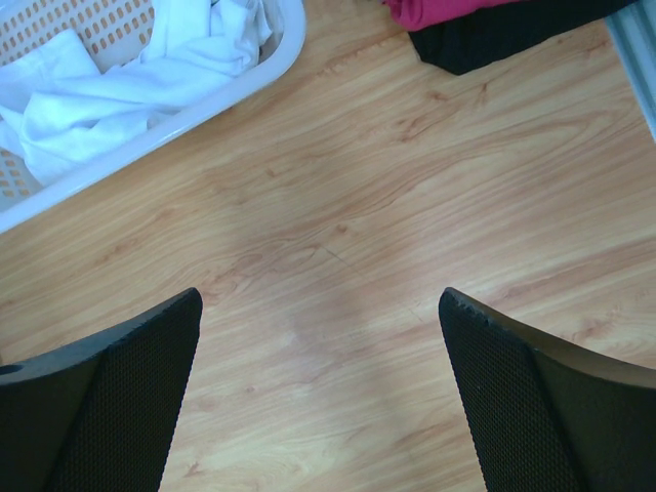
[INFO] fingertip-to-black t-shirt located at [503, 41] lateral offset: Right by 141 mm.
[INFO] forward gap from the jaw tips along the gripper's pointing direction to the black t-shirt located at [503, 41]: 237 mm.
